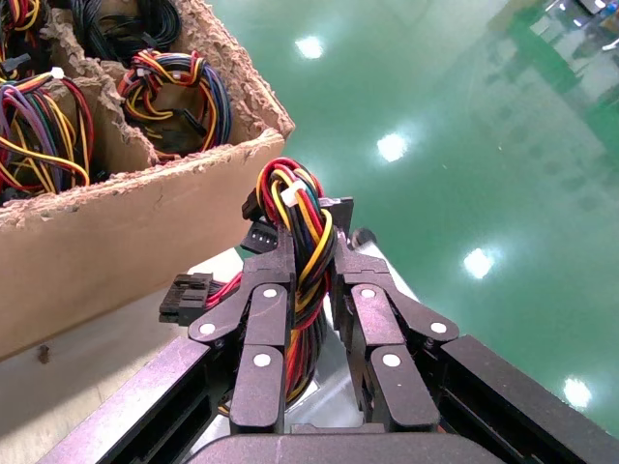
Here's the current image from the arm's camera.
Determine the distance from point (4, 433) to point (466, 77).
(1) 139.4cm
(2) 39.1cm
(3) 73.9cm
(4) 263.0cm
(4)

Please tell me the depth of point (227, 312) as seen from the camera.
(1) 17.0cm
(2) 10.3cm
(2)

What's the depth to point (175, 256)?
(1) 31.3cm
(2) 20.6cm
(1)

